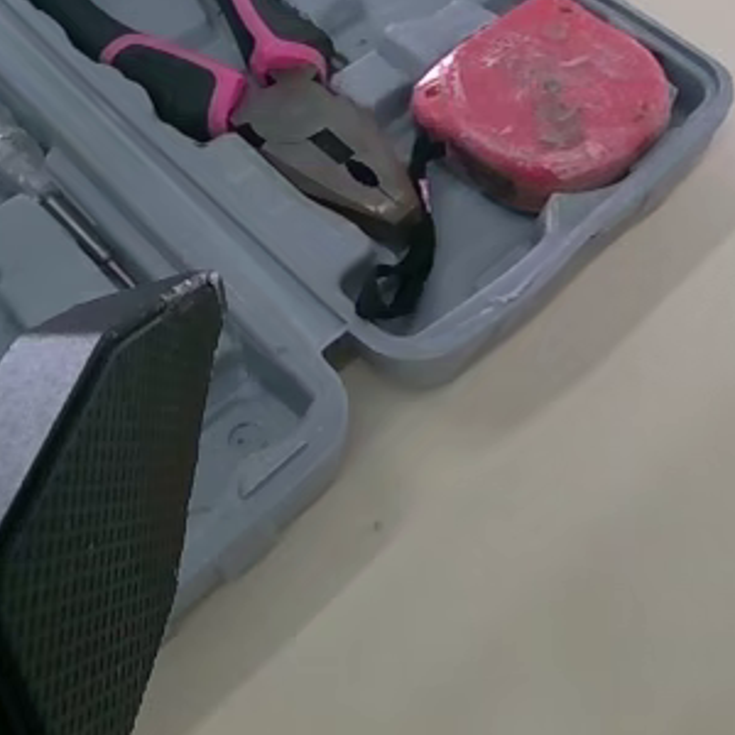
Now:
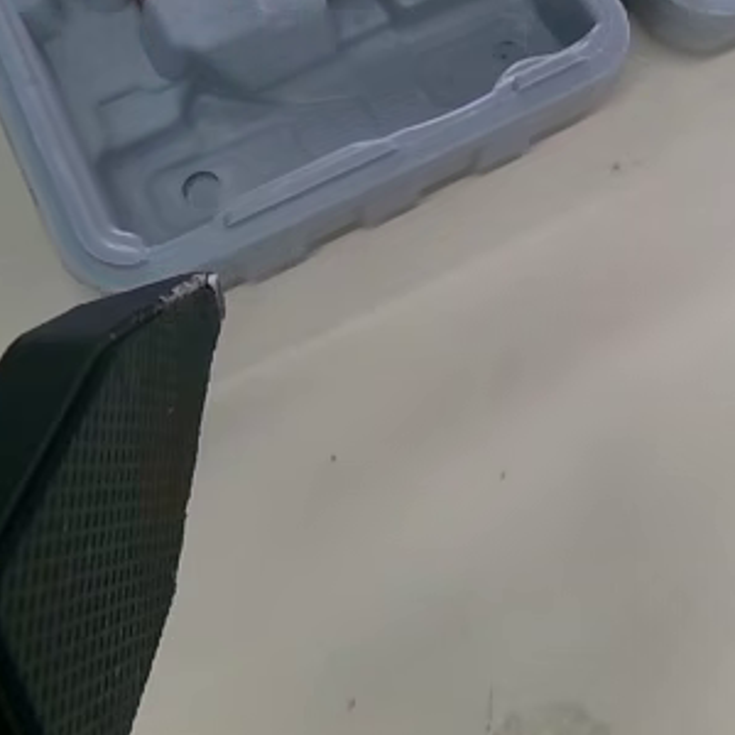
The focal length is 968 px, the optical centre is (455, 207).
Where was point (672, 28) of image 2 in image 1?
[395, 372]
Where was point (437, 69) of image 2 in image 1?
hidden
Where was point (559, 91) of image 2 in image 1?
[285, 485]
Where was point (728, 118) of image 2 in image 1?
[475, 445]
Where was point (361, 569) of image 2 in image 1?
out of view
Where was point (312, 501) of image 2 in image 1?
out of view
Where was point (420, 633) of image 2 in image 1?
out of view
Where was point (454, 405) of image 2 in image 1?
out of view
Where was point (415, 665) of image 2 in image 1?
out of view
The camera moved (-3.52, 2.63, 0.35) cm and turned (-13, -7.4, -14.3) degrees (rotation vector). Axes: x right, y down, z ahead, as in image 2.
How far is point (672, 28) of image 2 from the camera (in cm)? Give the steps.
In image 1: (395, 372)
Lens distortion: small
Without the rotation = (395, 372) rotated by (13, 7.4, 14.3) degrees = (508, 148)
Disparity in x = 508 − 672 = -164 px
Pixels from centre = 508 − 455 = 53 px
Depth = (focal length × move right − pixels from centre × move ahead) ÷ disparity = (968 × (-3.52) − 53 × 0.35) ÷ (-164) = (-3407.36 − 18.55) ÷ (-164) = -3425.91 ÷ (-164) = 20.9 cm
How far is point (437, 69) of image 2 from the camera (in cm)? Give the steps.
In image 1: hidden, so can't triangulate
Estimated depth ≈ 20.2 cm
